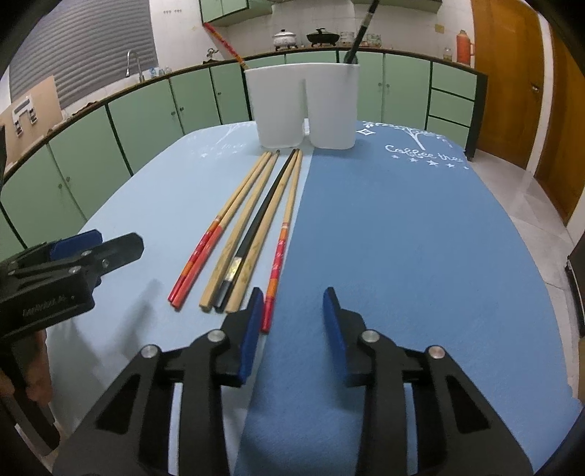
Seen from the camera, of point (331, 64) and point (243, 375) the further one is point (331, 64).
Of the two, point (377, 133) and point (269, 322), the one nearest the camera is point (269, 322).
As the crow flies, point (269, 322) to point (243, 375) is 0.056 m.
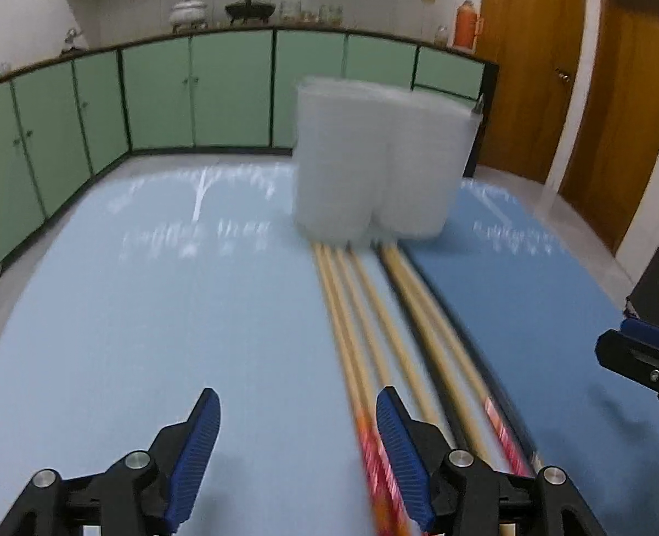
Seen from the camera, of point (141, 432) and point (282, 87) the further one is point (282, 87).
Of the two, point (349, 32) and point (169, 221), the one nearest the camera is point (169, 221).
As the crow flies, point (169, 221) to point (349, 32) is 1.639 m.
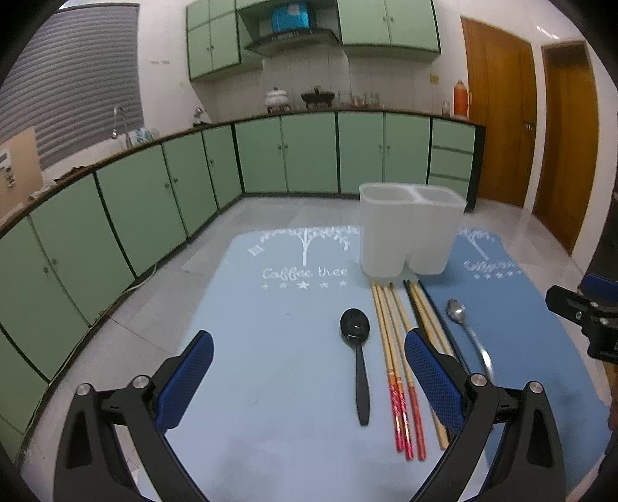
Seen from the camera, of point (114, 252) and point (201, 168) the further one is point (201, 168).
Of the two, point (277, 96) and point (158, 313), the one nearest the camera is point (158, 313).
As the crow flies, point (114, 252) to point (330, 273) is 1.254 m.
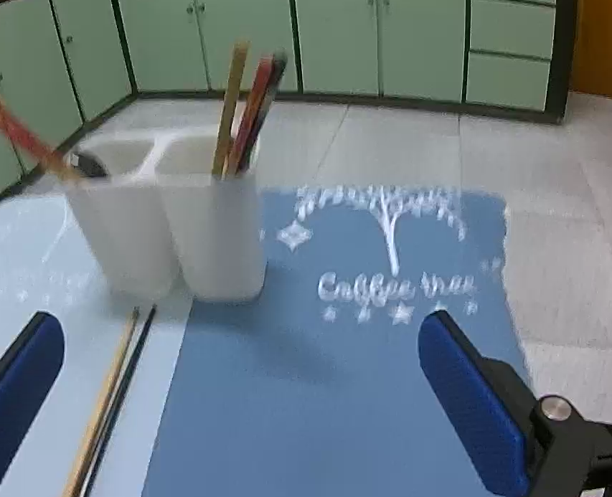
Seen from the camera, of point (58, 247) and point (57, 70) the further one is point (57, 70).
Of the two, point (461, 320) and point (143, 32), the one nearest the camera is point (461, 320).
As the crow flies, point (390, 1) to point (379, 344) is 1.607 m.
